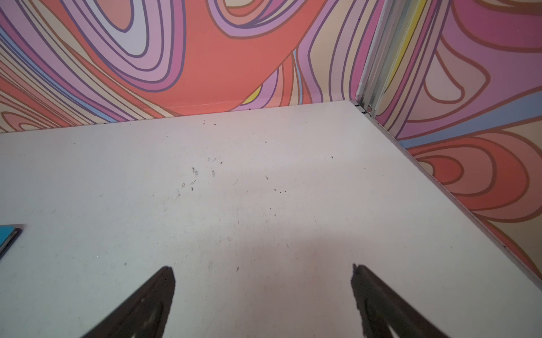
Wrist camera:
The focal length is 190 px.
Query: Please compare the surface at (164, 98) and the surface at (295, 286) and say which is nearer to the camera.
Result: The surface at (295, 286).
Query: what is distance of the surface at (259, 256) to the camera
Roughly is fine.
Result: 18 cm.
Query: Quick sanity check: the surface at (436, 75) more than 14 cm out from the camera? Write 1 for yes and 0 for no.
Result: 1
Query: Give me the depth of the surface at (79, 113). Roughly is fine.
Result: 38 cm.
